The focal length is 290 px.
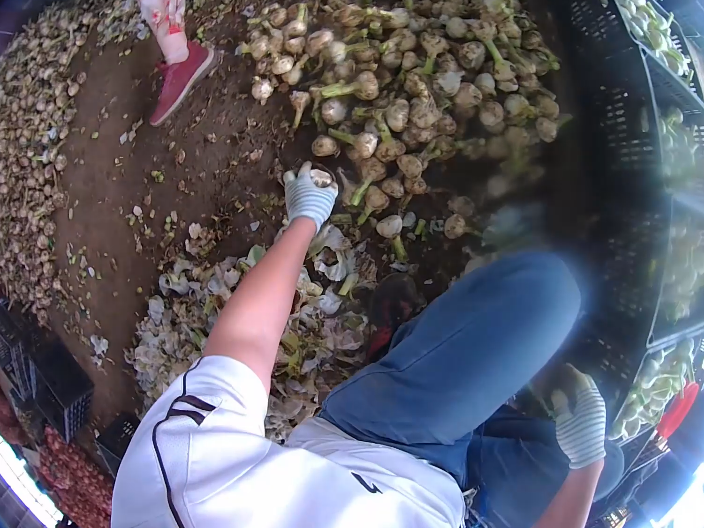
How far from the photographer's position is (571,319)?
0.941ft

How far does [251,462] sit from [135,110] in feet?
3.108

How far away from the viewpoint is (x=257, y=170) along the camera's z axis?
628 millimetres

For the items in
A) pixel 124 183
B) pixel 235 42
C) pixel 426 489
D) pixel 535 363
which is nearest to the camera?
pixel 426 489

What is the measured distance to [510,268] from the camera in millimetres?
313

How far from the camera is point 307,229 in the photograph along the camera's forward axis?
0.462m

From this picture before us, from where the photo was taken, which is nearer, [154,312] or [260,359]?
[260,359]

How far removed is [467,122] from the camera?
546 millimetres

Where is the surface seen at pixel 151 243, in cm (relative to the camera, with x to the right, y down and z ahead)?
(-56.6, -5.5, 67.1)

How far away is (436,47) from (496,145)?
0.249 metres

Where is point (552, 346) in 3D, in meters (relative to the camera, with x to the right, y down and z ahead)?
(0.256, 0.107, 0.296)

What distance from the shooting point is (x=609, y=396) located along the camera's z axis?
39.3 cm

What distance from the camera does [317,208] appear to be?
0.494 m

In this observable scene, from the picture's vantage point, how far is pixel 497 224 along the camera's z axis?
57.5 cm

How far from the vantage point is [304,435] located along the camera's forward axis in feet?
1.260

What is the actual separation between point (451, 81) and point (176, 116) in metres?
0.681

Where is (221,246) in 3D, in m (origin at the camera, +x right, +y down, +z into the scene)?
(-0.321, -0.041, 0.659)

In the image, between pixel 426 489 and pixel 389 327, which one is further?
pixel 389 327

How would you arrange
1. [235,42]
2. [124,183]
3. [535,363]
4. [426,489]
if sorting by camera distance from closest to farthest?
[426,489] → [535,363] → [235,42] → [124,183]

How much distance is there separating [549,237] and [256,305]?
606 mm

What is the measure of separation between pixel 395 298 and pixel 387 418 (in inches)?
12.10

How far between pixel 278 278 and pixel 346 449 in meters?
0.248
